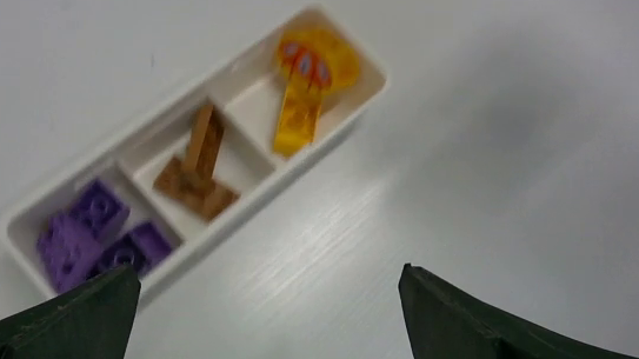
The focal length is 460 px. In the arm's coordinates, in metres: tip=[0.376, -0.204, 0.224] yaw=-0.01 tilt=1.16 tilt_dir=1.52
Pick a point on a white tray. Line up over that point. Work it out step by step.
White tray: at (245, 88)
Where the gripper would land: (249, 321)
Offset right in the picture ≈ -0.008 m
Offset up in the picture ≈ 0.198 m
Picture right, in the arm's axes = (cos(yaw), sin(yaw)) = (cos(-0.01), sin(-0.01)) = (1.000, -0.010)
Picture up, in the arm's axes = (-sin(yaw), cos(yaw)) = (0.010, 1.000)
Move = offset right × picture right + offset up × picture up = -0.008 × (1.000, -0.010) + 0.198 × (0.010, 1.000) = (-0.006, 0.198) m
Target = tip + move = (0.376, -0.204) + (-0.006, 0.198) = (0.370, -0.006) m
Distance to move = √((-0.006)² + 0.198²) = 0.198 m
Lined up before moving (within 0.02 m)? 0.198 ≥ 0.02, so no
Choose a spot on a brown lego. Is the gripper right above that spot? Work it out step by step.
Brown lego: at (198, 164)
Where the gripper would land: (249, 321)
Offset right in the picture ≈ -0.042 m
Offset up in the picture ≈ 0.114 m
Picture right, in the arm's axes = (cos(yaw), sin(yaw)) = (cos(-0.01), sin(-0.01)) = (1.000, -0.010)
Picture up, in the arm's axes = (-sin(yaw), cos(yaw)) = (0.010, 1.000)
Move = offset right × picture right + offset up × picture up = -0.042 × (1.000, -0.010) + 0.114 × (0.010, 1.000) = (-0.041, 0.114) m
Target = tip + move = (0.376, -0.204) + (-0.041, 0.114) = (0.335, -0.090) m
Distance to move = √((-0.041)² + 0.114²) = 0.121 m
Lined up (within 0.02 m)? 0.121 ≥ 0.02, so no
